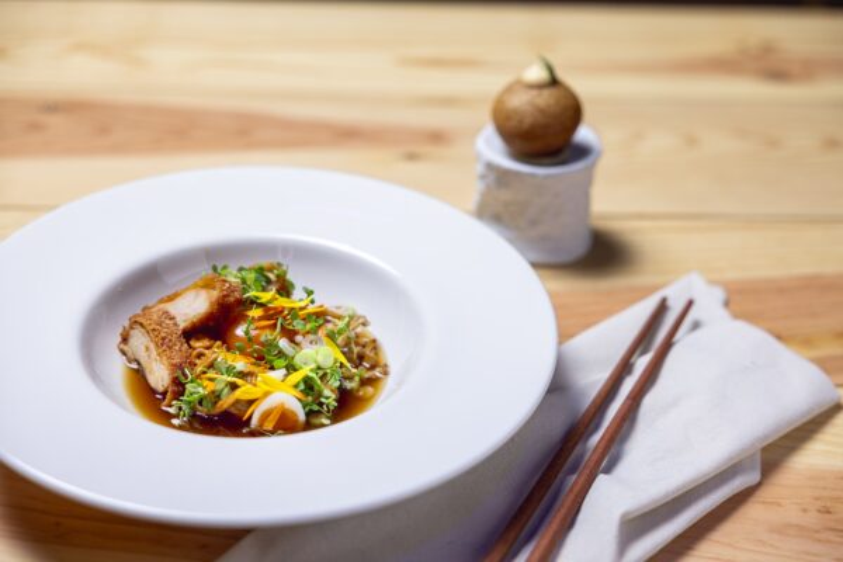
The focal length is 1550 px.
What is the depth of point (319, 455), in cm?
70.6
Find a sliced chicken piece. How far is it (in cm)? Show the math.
Location: (203, 302)
Opposite edges: (152, 308), (240, 291)
Span in pixels = √((240 - 152)² + (308 - 291)²) = 90 px
True span ≈ 4.8 cm
Distance = focal length · true span / span in pixels = 1550 · 4.8 / 90 = 82.7 cm
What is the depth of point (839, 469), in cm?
80.0
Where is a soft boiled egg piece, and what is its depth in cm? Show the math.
Location: (278, 413)
Opposite edges: (252, 415), (304, 412)
Span in pixels = √((304 - 252)² + (415 - 412)²) = 52 px
True span ≈ 2.6 cm
Distance = focal length · true span / span in pixels = 1550 · 2.6 / 52 = 77.5 cm
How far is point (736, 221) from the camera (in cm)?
102.8
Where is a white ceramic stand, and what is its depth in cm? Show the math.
Location: (538, 197)
Opposite edges: (478, 136), (589, 246)
Span in pixels = √((589 - 478)² + (246 - 136)²) = 156 px
True span ≈ 9.6 cm
Distance = focal length · true span / span in pixels = 1550 · 9.6 / 156 = 95.4 cm
